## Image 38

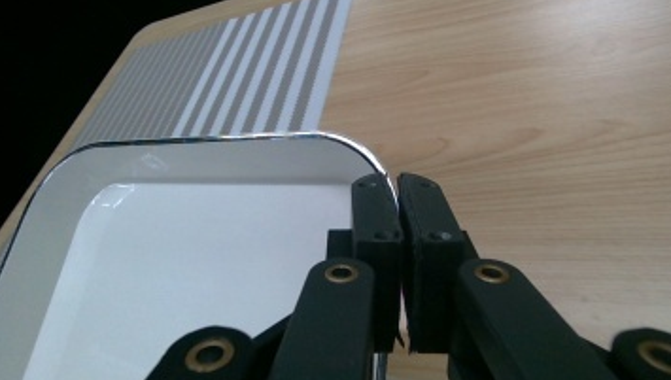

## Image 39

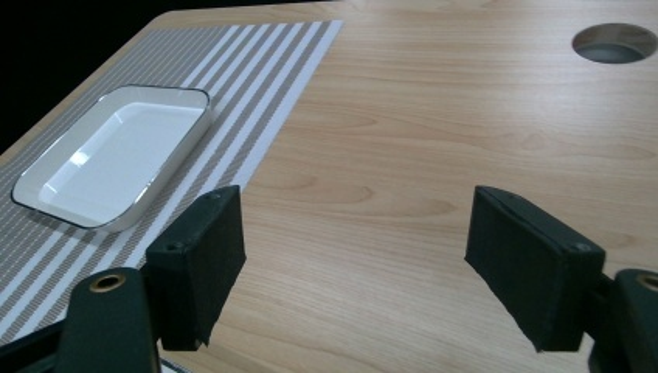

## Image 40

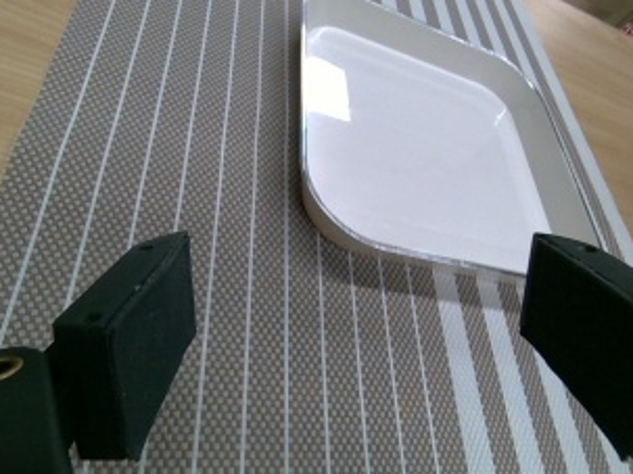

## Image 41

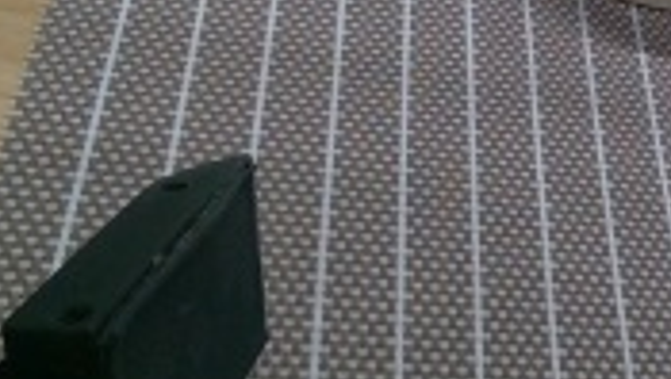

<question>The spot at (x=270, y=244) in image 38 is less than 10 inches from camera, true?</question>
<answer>yes</answer>
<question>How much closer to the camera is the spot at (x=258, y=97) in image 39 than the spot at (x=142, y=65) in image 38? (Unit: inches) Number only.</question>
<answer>6.6</answer>
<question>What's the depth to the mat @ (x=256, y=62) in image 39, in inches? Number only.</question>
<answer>13.7</answer>
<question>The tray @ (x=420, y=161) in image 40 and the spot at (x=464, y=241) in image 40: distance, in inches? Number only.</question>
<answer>1.7</answer>
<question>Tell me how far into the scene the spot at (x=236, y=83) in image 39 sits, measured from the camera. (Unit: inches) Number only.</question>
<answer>13.2</answer>
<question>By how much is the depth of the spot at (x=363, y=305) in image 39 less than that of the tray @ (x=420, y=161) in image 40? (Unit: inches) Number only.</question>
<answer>1.6</answer>
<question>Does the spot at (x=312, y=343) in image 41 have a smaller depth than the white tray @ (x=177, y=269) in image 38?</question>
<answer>yes</answer>
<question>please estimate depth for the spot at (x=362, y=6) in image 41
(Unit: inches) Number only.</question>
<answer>6.5</answer>
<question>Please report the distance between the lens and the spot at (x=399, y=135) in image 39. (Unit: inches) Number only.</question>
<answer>9.5</answer>
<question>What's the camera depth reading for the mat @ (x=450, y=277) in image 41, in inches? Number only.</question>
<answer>5.4</answer>
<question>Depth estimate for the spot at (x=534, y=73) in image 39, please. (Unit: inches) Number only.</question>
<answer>9.6</answer>
